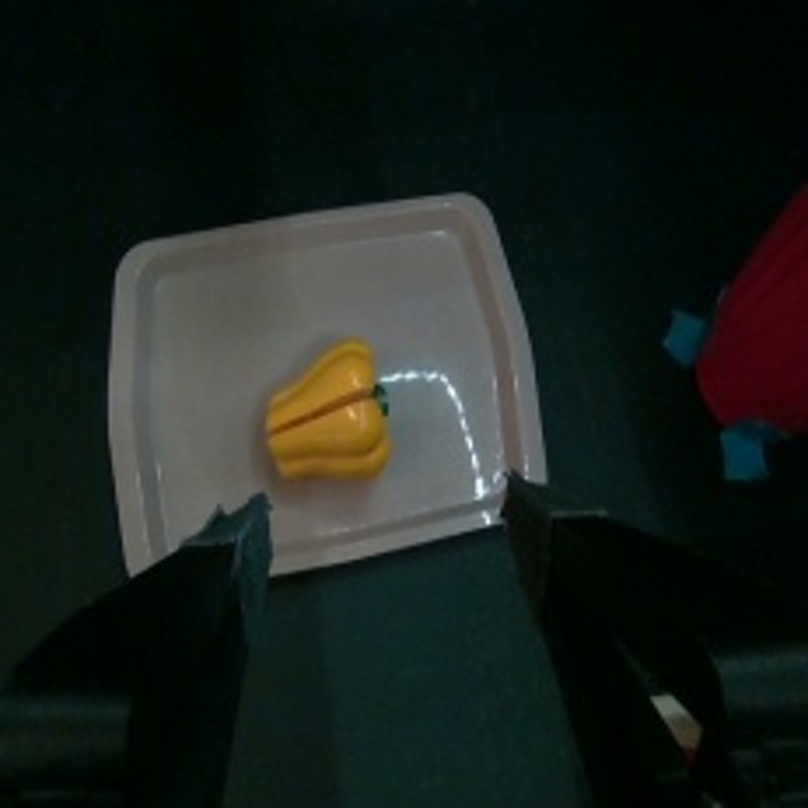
the tray end-to-end length: 22.8 centimetres
the tray camera range: 30.8 centimetres
